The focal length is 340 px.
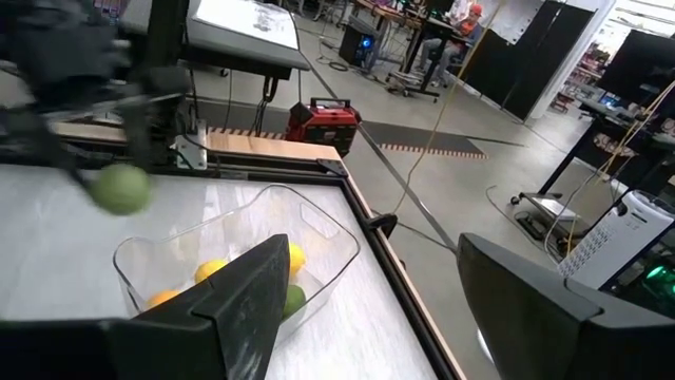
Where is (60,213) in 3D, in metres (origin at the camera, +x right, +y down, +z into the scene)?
(-0.385, 0.028, 0.470)

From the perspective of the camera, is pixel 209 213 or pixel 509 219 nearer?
pixel 209 213

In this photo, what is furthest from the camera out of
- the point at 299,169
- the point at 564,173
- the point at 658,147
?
the point at 564,173

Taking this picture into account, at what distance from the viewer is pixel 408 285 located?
1.851 ft

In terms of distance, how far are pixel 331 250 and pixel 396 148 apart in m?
2.753

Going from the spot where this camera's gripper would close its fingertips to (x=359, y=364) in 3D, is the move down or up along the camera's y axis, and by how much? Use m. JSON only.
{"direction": "down", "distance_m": 0.201}

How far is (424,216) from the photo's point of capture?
2.447 m

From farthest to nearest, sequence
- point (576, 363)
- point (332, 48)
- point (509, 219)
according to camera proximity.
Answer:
point (332, 48) > point (509, 219) > point (576, 363)

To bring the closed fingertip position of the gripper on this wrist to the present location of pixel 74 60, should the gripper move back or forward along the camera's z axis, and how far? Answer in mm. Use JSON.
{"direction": "forward", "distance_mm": 162}

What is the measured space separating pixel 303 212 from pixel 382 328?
25.5 cm

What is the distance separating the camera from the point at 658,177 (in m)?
2.330

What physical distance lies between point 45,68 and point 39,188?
0.321 m

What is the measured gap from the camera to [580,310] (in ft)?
0.201

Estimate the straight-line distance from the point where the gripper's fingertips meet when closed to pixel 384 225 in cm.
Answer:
56.7

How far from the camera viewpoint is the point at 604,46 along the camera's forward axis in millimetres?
4867

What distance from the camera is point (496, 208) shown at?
293.1 cm

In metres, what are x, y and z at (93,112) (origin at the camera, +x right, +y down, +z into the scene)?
(-0.213, -0.070, 0.295)

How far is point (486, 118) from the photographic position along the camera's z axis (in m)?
5.189

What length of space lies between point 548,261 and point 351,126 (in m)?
1.786

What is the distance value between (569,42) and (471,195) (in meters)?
3.587

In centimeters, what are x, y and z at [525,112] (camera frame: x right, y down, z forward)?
(294.7, -128.2, 546.4)

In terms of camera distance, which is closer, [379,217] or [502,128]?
[379,217]

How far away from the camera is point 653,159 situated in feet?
7.465

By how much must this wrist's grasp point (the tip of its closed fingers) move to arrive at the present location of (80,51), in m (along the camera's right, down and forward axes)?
(-0.219, -0.132, 0.165)

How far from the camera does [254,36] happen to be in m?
0.983

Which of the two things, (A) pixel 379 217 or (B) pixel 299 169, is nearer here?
(A) pixel 379 217

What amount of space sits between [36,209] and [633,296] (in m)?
2.833
